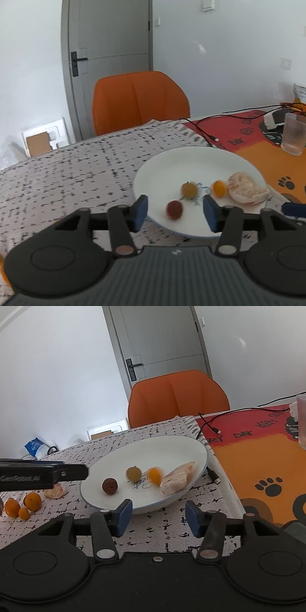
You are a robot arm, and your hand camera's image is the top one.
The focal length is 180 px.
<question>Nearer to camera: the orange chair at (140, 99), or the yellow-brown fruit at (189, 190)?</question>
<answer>yellow-brown fruit</answer>
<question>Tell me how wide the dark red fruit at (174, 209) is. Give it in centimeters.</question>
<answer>2.3</answer>
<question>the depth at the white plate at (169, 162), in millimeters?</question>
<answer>324</answer>
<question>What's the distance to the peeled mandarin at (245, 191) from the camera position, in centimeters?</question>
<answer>24.1</answer>
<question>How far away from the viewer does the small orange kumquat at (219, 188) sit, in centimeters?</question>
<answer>26.4</answer>
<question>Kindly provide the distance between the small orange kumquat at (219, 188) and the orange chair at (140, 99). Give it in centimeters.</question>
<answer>66.1</answer>
